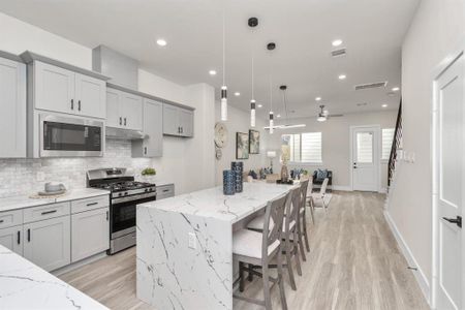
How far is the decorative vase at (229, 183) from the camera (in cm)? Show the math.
Opposite edges: (228, 169), (229, 195)
Real span ~ 29.2 cm
Apparent span = sqrt((229 - 228)**2 + (195 - 169)**2) = 26 px
Focal length ~ 230 px
Distance from the camera = focal length * real span / apparent span = 230 * 29.2 / 26 = 258.3 cm
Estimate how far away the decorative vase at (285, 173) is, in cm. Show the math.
Opposite edges: (284, 164), (284, 182)
Real span ~ 40.3 cm
Apparent span = 182 - 164 = 18 px
Distance from the camera = focal length * real span / apparent span = 230 * 40.3 / 18 = 514.9 cm
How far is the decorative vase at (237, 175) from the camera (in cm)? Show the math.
Opposite edges: (237, 161), (237, 192)
Real span ~ 38.0 cm
Apparent span = 192 - 161 = 31 px
Distance from the camera = focal length * real span / apparent span = 230 * 38.0 / 31 = 281.9 cm
